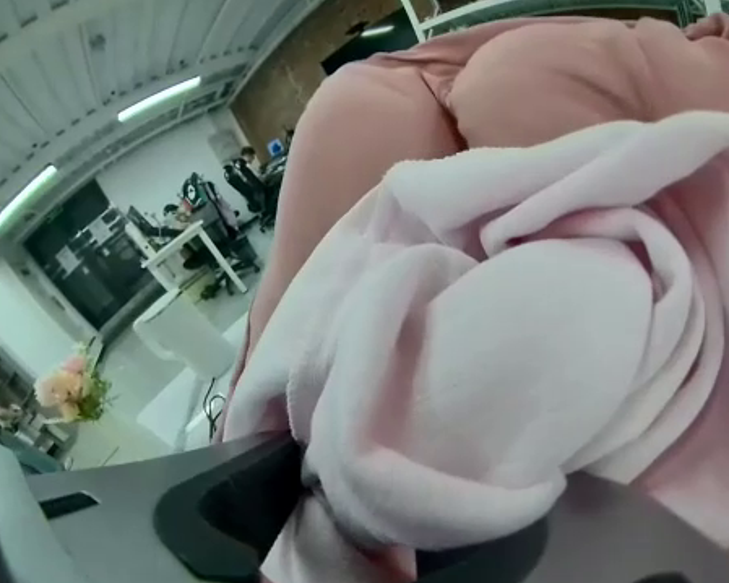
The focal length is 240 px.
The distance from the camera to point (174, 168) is 14 feet.
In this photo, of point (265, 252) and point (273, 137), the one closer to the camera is point (265, 252).
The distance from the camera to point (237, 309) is 8 feet.
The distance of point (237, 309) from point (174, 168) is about 15 feet.
